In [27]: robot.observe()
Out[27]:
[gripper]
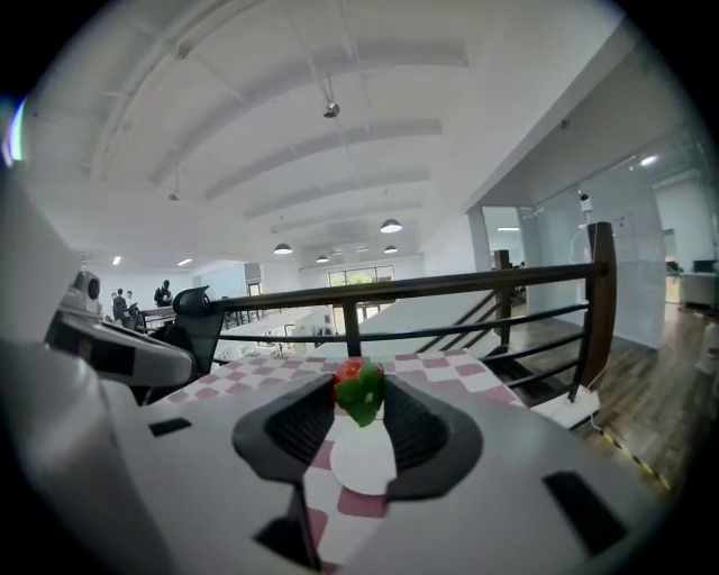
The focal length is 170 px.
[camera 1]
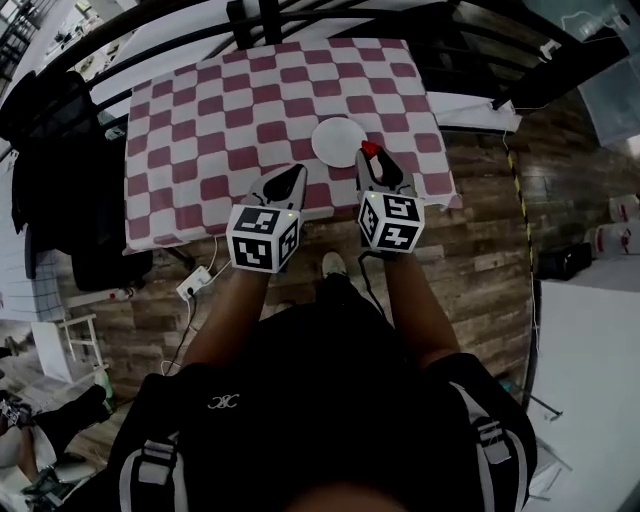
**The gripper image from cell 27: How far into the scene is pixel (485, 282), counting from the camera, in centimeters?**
Its depth is about 61 centimeters.

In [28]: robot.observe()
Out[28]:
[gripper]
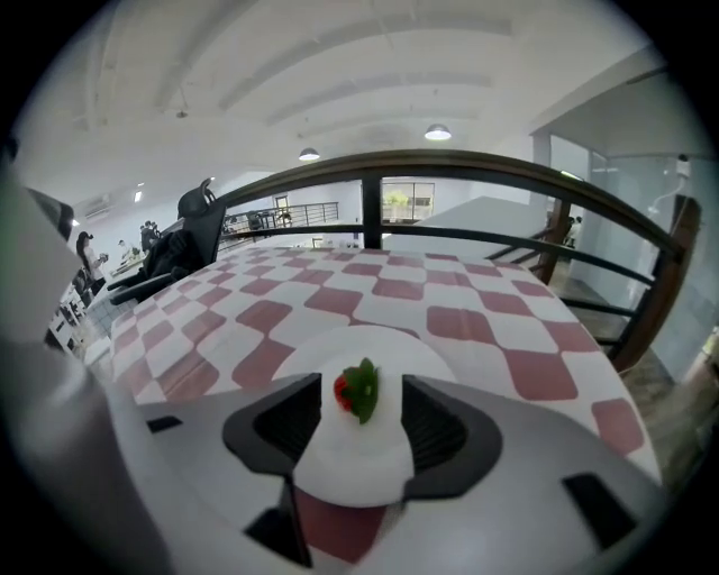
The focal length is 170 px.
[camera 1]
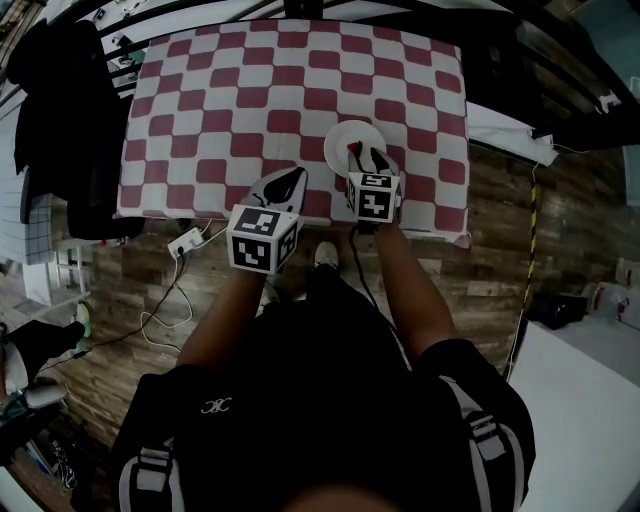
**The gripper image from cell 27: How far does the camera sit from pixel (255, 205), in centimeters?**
Estimated at 404 centimeters.

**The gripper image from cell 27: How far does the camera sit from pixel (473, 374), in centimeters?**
The camera is 40 centimeters from pixel (473, 374).

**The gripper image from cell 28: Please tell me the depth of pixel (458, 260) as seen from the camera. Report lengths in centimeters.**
38 centimeters from the camera.

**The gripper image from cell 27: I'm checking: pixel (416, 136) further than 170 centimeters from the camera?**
yes

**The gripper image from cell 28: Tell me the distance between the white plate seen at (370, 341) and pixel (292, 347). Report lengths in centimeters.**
Around 9 centimeters.

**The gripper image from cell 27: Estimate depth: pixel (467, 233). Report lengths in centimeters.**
The depth is 287 centimeters.

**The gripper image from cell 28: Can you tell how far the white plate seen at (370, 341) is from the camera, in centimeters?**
Depth: 17 centimeters.

